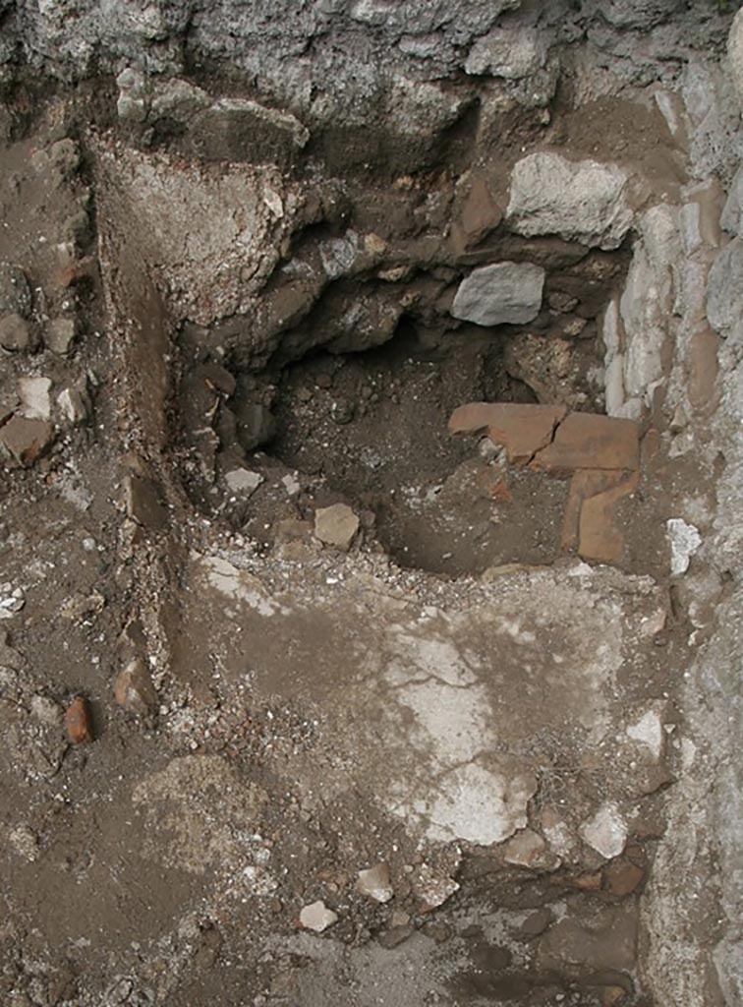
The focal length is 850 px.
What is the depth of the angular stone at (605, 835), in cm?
257.4
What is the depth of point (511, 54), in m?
3.240
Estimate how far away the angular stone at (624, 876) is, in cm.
259.0
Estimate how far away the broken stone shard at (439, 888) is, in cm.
250.2
